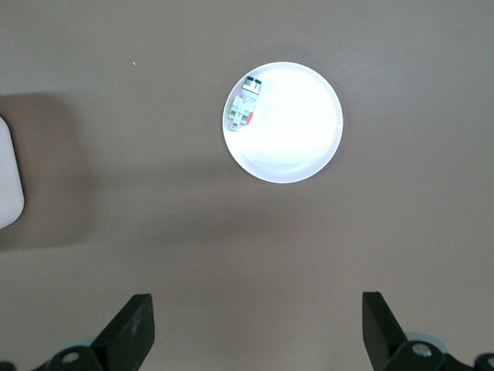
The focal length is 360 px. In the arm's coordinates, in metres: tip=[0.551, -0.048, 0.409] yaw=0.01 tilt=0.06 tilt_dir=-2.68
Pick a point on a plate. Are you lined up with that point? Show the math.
Plate: pixel (290, 139)
Going straight down, the gripper lands at: (285, 171)
Error right in the picture ≈ 0.009 m
Error up in the picture ≈ 0.051 m
Picture right, in the arm's axes = (cos(yaw), sin(yaw)) = (cos(0.01), sin(0.01)) = (1.000, 0.010)
Picture up, in the arm's axes = (-sin(yaw), cos(yaw)) = (-0.010, 1.000)
Move = error right × picture right + error up × picture up = 0.009 × (1.000, 0.010) + 0.051 × (-0.010, 1.000) = (0.008, 0.051) m
Goal = tip + move = (0.551, -0.048) + (0.008, 0.051) = (0.559, 0.003) m
Distance to move = √(0.008² + 0.051²) = 0.052 m
Lined up (within 0.02 m)? 0.052 ≥ 0.02, so no
